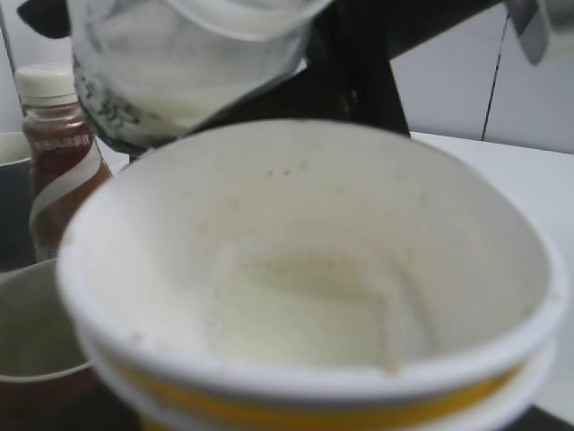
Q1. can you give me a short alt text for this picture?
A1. a close-up of a white cup with a yellow band, with a robot gripper and other containers behind it.

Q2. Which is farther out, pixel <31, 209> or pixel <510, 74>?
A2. pixel <510, 74>

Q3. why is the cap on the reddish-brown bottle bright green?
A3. it isn't green, the cap is a whitish cream colour.

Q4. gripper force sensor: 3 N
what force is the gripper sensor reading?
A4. 3 N

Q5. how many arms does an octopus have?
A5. eight

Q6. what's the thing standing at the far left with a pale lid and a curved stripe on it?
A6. a small reddish-brown bottle

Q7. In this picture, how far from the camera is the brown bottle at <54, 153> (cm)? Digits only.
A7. 24.5

